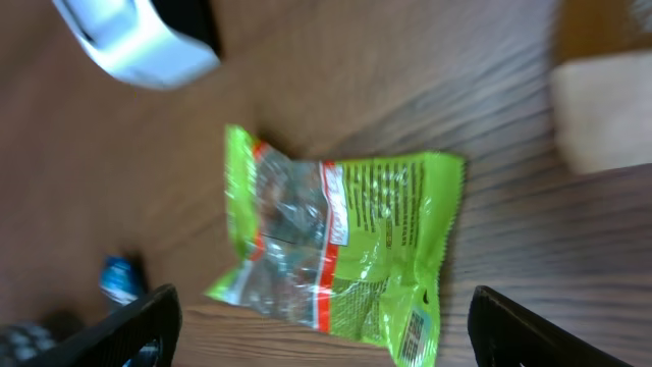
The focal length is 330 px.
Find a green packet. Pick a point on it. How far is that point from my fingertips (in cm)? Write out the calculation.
Where the fingertips would meet: at (322, 303), depth ≈ 9.5 cm
Green packet: at (340, 224), depth ≈ 21.3 cm
Forward = object depth - fingertip depth = 21.3 - 9.5 = 11.8 cm
Right of the fingertips ≈ 1.2 cm
Down from the fingertips ≈ -0.7 cm
Total distance = √(forward² + right² + down²) = √(11.8² + 1.2² + (-0.7)²) = 11.9 cm
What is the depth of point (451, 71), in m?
0.192
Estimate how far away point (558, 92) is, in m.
0.169
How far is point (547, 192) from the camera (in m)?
0.178
